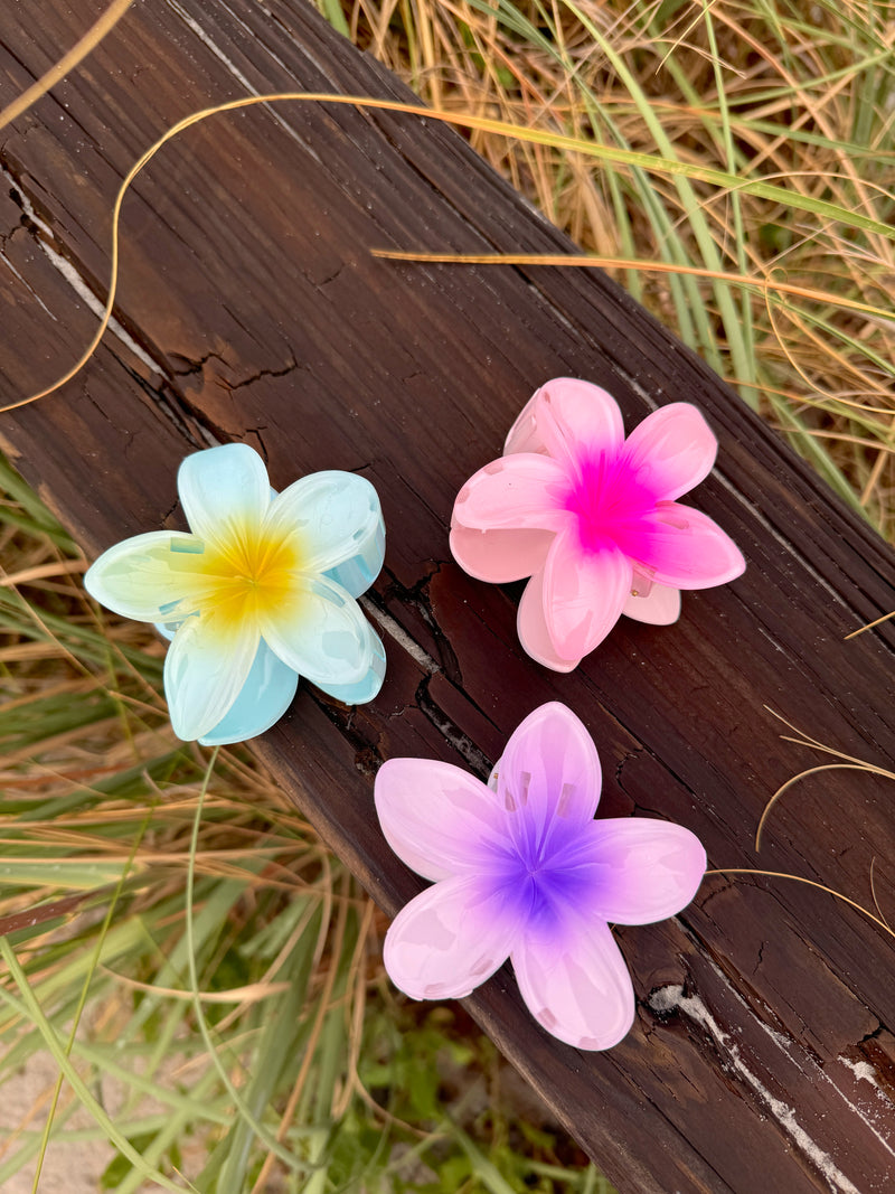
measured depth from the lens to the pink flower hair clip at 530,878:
20.9 cm
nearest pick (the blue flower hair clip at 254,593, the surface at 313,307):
The blue flower hair clip at 254,593
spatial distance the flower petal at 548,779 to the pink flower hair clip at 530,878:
2.3 cm
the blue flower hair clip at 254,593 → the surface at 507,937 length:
9.6 cm
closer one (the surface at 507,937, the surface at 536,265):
The surface at 507,937
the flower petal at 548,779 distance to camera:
21.1 cm
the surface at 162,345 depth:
23.7 cm
